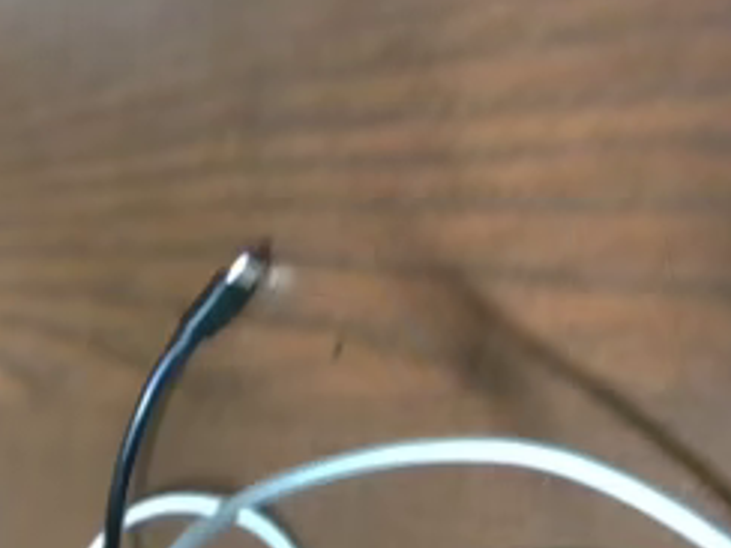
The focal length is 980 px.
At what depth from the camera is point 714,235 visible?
0.551 feet

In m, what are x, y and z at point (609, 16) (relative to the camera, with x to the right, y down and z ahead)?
(0.046, -0.049, 0.188)

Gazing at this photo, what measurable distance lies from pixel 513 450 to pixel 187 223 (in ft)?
0.384

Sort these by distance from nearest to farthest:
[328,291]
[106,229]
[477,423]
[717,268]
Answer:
[717,268], [477,423], [328,291], [106,229]

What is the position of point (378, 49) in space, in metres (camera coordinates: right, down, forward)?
(0.003, -0.051, 0.226)

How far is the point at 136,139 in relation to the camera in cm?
28.1

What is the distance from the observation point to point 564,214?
0.187 m

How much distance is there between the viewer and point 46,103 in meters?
0.317

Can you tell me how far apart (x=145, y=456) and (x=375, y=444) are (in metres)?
0.080

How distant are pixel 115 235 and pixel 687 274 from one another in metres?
0.170

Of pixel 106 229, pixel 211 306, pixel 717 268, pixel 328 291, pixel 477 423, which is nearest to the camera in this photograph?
pixel 717 268

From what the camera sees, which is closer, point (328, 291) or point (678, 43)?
point (678, 43)

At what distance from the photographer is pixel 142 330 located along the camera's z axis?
0.876ft

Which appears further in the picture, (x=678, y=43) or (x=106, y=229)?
(x=106, y=229)

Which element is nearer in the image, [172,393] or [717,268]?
[717,268]

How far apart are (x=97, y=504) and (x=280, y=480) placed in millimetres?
73

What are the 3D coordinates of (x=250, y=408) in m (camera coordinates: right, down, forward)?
(-0.028, 0.033, 0.235)

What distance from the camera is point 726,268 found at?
6.53 inches

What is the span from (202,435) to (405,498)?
66mm

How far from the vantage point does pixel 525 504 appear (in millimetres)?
183

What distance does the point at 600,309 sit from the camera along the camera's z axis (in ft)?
0.589

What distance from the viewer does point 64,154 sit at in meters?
0.305

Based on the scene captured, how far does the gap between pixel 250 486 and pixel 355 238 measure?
65 mm
